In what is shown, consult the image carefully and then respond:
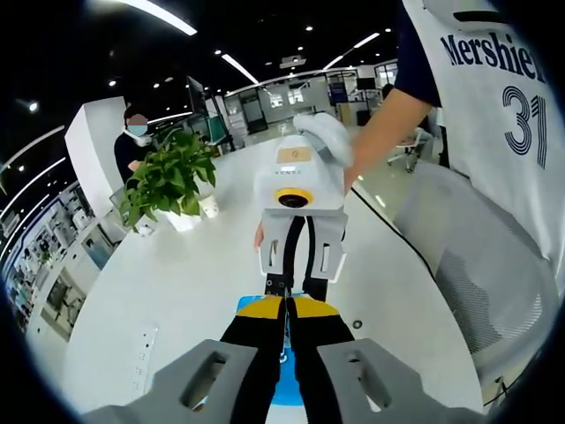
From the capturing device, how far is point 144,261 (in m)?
0.514

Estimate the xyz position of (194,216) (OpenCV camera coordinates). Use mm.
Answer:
(-328, 12, 616)

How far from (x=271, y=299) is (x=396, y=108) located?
0.953ft

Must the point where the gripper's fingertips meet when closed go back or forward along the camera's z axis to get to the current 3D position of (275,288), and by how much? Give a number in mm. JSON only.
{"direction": "forward", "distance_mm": 51}

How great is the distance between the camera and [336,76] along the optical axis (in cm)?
455.9

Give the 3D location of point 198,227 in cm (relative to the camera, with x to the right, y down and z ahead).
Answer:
(-31.3, 4.9, 61.3)

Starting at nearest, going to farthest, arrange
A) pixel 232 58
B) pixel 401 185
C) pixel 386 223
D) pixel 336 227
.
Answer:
pixel 336 227 → pixel 386 223 → pixel 401 185 → pixel 232 58

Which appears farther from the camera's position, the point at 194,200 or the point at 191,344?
the point at 194,200

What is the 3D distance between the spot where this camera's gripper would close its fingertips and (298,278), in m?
0.240

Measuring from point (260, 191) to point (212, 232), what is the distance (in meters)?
0.482

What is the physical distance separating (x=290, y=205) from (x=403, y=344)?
0.849 feet

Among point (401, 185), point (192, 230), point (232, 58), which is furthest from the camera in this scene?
point (232, 58)

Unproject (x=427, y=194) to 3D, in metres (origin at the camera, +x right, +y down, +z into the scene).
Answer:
(0.297, -0.039, 0.306)

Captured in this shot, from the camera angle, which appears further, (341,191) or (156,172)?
(156,172)

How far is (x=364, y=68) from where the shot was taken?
4170 millimetres

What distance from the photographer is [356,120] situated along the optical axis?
427.1cm

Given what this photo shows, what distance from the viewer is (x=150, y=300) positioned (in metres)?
0.358

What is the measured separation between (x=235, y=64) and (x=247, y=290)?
501.9cm

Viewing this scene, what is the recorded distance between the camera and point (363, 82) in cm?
364.6

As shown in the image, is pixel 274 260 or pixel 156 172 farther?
pixel 156 172

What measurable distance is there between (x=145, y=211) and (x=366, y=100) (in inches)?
205.92

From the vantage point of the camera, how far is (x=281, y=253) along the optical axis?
176 mm

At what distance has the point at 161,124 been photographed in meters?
4.240

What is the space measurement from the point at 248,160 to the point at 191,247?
32.19 inches

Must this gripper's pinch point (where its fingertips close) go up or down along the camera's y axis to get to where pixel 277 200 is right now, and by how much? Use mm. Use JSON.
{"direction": "up", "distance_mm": 69}

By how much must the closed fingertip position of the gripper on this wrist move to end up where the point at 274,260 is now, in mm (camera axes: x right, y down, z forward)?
(-14, -14, 60)

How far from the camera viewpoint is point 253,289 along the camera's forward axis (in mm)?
345
